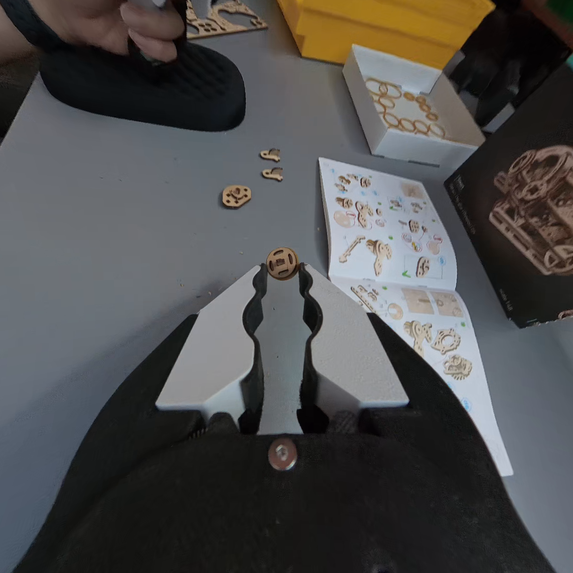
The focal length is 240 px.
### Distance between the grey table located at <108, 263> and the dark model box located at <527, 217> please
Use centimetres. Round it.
37 centimeters

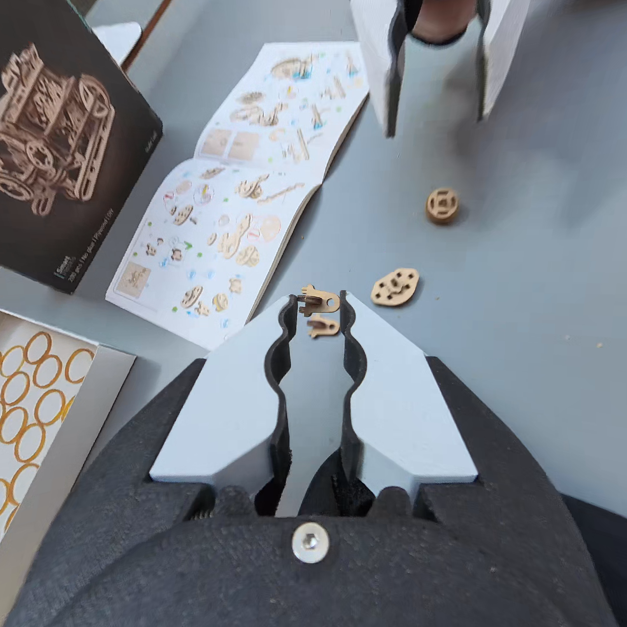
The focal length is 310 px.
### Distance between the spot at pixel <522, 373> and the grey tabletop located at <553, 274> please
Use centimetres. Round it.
6 centimeters

